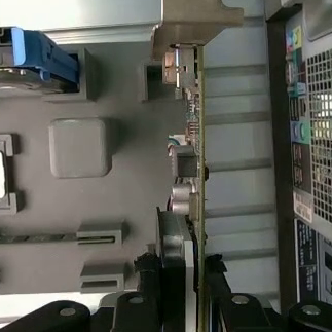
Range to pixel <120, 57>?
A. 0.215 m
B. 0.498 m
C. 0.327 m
C
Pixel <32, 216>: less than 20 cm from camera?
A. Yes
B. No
B
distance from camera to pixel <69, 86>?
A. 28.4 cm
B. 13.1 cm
A
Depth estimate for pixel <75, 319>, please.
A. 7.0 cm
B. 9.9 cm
B
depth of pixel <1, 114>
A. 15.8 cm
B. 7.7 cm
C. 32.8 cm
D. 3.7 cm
C
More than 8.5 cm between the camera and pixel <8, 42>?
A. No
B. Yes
B
